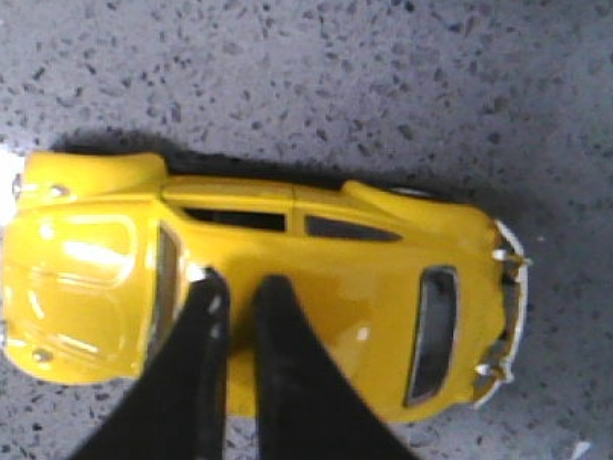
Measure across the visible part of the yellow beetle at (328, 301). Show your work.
Physical size ≈ 10.6 cm
Endpoints: (0, 257), (523, 328)
Apparent size = sqrt((523 - 0)^2 + (328 - 257)^2) = 528 px
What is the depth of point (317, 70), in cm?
16.6
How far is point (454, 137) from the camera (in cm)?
16.6
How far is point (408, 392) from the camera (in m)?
0.14
